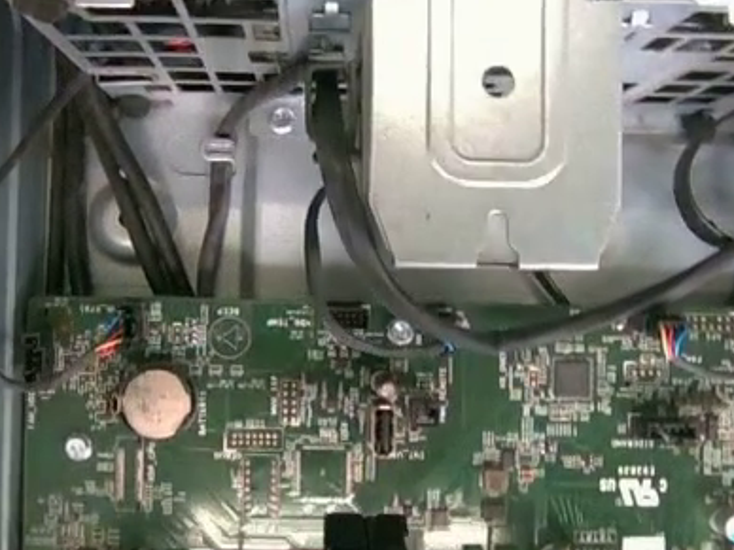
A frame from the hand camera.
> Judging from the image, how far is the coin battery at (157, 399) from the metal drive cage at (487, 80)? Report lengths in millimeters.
About 129 mm, straight-line.
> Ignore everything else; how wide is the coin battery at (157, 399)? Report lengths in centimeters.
2.0 cm wide.
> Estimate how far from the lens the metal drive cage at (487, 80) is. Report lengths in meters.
The metal drive cage at (487, 80) sits about 0.144 m away.
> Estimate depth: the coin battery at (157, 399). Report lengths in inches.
About 8.4 in.
